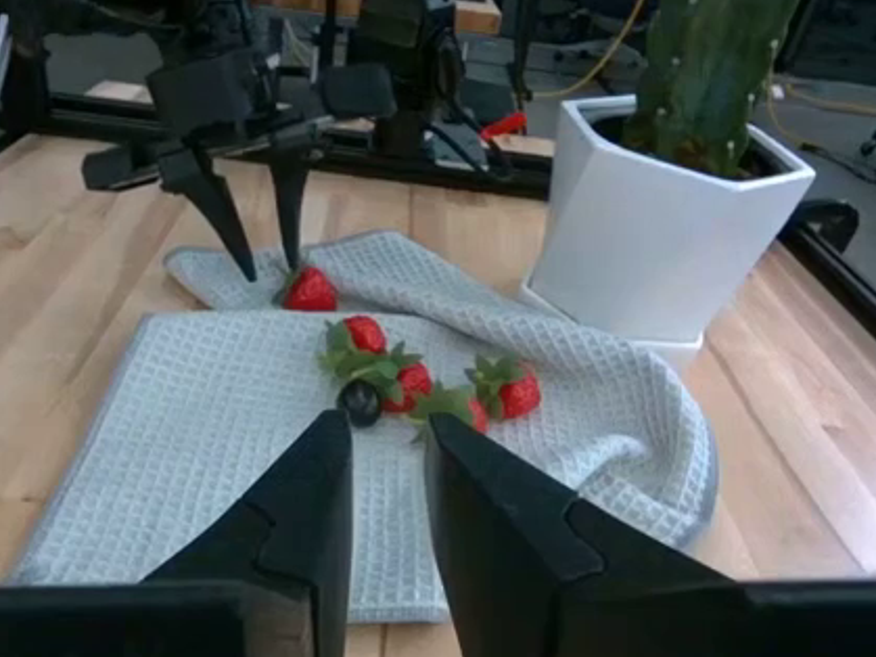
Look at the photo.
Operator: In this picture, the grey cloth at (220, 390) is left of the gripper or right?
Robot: Left, I think.
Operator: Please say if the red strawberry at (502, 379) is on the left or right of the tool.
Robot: I'd say right.
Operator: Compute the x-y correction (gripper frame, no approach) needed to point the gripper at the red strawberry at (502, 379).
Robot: The gripper should go 7.9 centimeters right and 10.3 centimeters down.
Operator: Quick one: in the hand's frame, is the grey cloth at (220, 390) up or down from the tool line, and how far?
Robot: The up/down offset of the grey cloth at (220, 390) from the tool axis, in gripper coordinates, is 10.8 centimeters down.
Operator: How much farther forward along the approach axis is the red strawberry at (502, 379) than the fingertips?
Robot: Still 24.2 centimeters.
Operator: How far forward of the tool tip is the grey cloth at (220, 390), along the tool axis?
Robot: Close to 24.0 centimeters.
